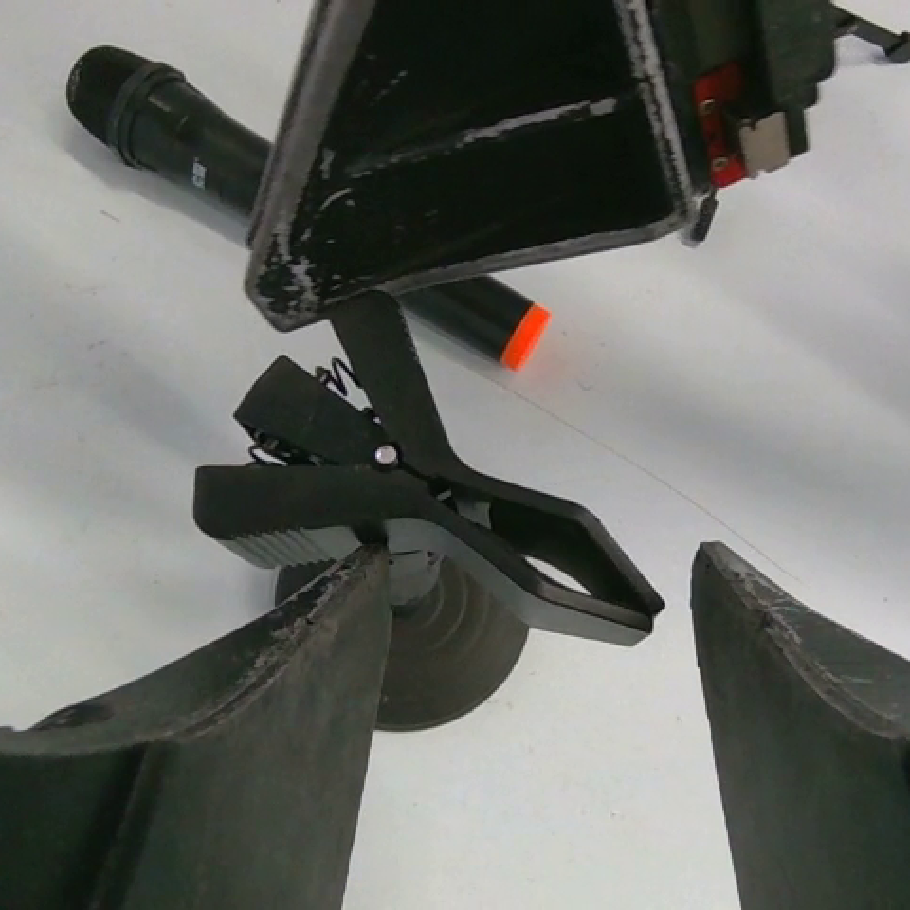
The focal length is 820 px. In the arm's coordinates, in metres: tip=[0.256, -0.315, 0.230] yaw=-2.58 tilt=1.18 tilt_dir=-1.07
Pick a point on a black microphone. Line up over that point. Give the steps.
Black microphone: pixel (139, 105)
Where the gripper would land: (528, 578)
Error right in the picture ≈ -0.160 m
Error up in the picture ≈ 0.230 m
Picture right, in the arm's axes = (cos(yaw), sin(yaw)) = (cos(-2.58), sin(-2.58)) = (-0.846, -0.533)
Picture up, in the arm's axes = (-sin(yaw), cos(yaw)) = (0.533, -0.846)
Move = error right × picture right + error up × picture up = -0.160 × (-0.846, -0.533) + 0.230 × (0.533, -0.846) = (0.258, -0.109) m
New position = tip + move = (0.256, -0.315) + (0.258, -0.109) = (0.514, -0.424) m
Length of the move = √(0.258² + (-0.109)²) = 0.280 m
Lined up to begin with (within 0.02 m)? 0.280 ≥ 0.02, so no
